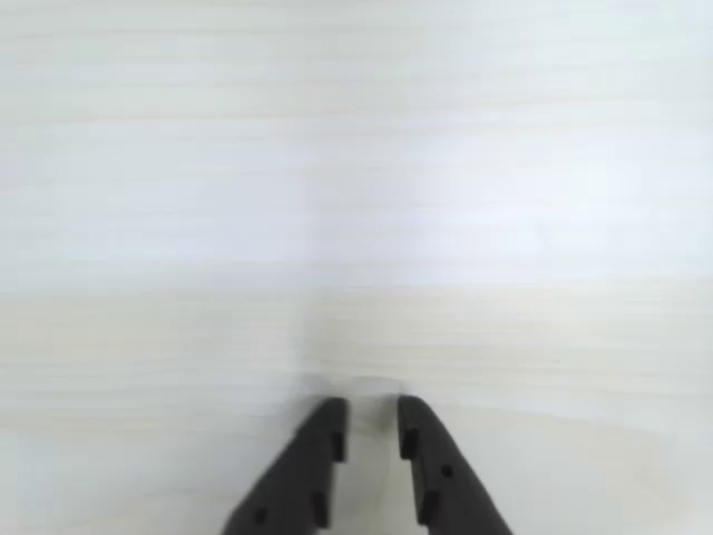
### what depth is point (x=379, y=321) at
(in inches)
roughly 5.1 in

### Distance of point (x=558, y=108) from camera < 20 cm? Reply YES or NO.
YES

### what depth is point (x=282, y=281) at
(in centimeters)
roughly 13.2 cm

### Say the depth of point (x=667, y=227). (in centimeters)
roughly 12.4 cm

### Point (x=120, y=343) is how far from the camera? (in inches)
roughly 5.4 in

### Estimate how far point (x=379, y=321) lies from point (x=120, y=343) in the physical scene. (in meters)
roughly 0.091 m

